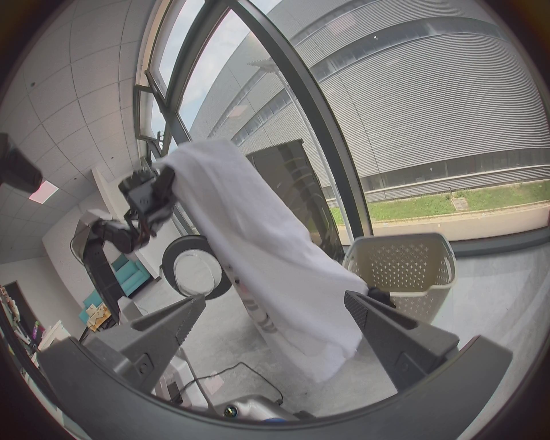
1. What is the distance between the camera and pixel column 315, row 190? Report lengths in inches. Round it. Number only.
23
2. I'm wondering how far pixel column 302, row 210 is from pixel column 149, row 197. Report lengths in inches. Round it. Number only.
17
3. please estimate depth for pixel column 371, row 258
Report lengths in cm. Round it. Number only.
46
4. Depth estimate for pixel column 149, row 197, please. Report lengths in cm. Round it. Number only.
16
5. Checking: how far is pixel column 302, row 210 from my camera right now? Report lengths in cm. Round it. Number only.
51
